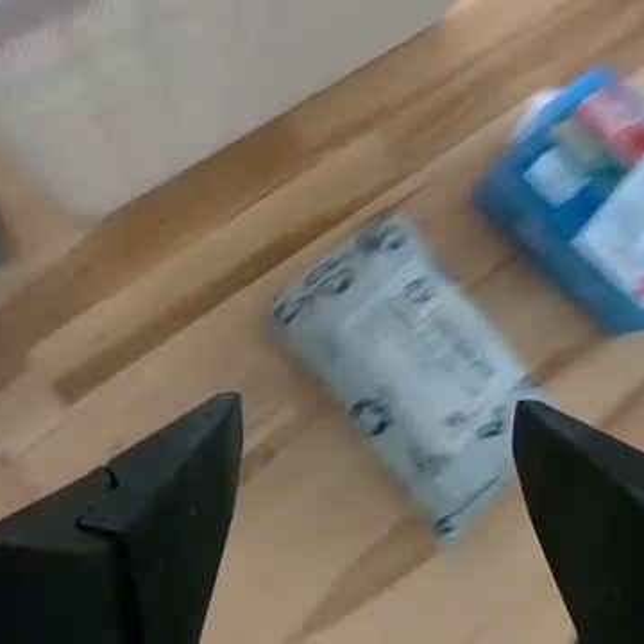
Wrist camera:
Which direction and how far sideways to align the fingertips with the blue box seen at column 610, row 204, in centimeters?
17.8 centimeters to the right.
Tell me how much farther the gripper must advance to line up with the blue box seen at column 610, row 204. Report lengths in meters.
Roughly 0.305 meters ahead of the tips.
